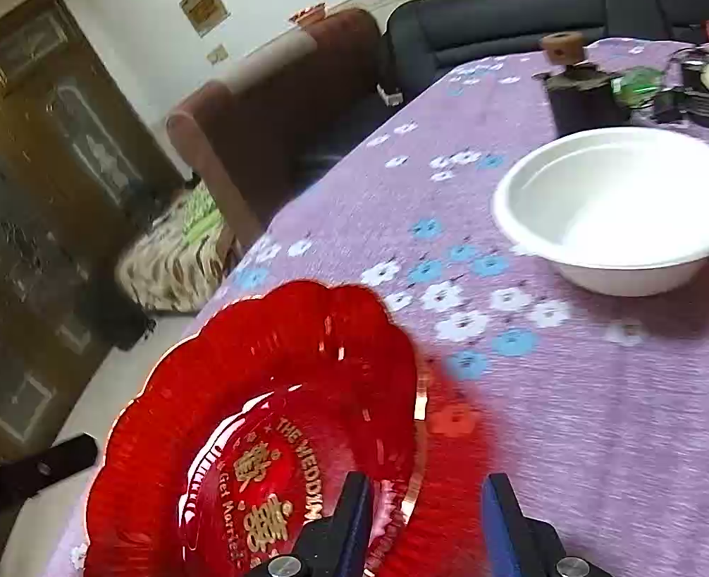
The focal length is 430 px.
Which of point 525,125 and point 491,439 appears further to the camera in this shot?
point 525,125

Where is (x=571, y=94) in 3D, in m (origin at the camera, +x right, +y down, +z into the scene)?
(0.154, -0.156, 0.276)

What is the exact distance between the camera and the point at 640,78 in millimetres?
306

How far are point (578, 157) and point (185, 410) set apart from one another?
0.277 m

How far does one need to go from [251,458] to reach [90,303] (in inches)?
118.92

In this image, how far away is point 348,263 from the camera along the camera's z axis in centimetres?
31.1

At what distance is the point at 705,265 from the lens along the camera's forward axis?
0.166 m

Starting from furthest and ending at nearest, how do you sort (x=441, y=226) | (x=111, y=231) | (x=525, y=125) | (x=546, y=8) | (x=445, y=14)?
(x=111, y=231) > (x=445, y=14) > (x=546, y=8) > (x=525, y=125) > (x=441, y=226)

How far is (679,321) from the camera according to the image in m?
0.154

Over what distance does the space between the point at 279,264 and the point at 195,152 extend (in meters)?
1.068

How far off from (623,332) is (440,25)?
4.938ft

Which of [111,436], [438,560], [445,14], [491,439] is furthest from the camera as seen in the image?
[445,14]

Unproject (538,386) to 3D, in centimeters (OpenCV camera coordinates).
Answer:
(7.9, 4.1, 17.0)

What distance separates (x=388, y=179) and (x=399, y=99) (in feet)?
4.135

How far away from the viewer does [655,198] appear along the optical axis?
0.197 metres

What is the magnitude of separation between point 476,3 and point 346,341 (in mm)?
1473

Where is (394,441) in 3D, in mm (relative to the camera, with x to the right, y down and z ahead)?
(16, 63, 170)

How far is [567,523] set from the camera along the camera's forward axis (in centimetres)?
12.1

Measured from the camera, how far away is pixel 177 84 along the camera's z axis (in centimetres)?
251.5

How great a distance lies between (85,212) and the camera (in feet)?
8.503

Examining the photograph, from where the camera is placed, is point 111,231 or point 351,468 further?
point 111,231

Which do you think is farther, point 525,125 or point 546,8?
point 546,8

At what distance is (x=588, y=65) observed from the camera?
0.280 metres
